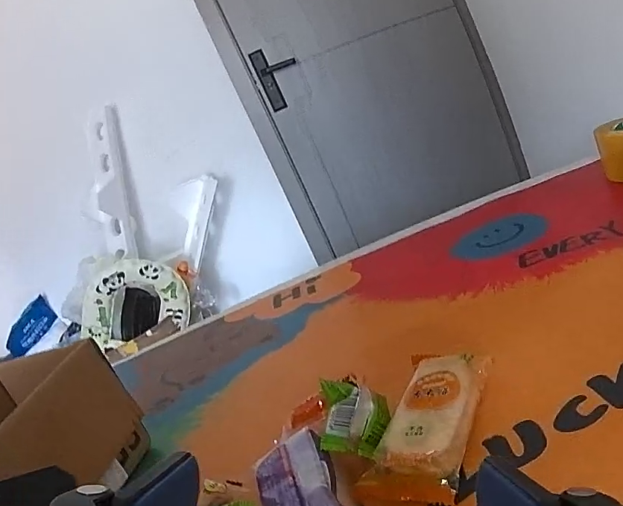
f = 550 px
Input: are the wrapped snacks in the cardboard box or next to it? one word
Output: next
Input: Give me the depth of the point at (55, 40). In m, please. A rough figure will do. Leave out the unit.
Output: 1.8
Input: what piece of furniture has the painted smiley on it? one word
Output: table
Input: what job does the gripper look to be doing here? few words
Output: picking up packaged snacks
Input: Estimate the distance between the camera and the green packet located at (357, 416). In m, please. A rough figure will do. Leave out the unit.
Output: 0.3
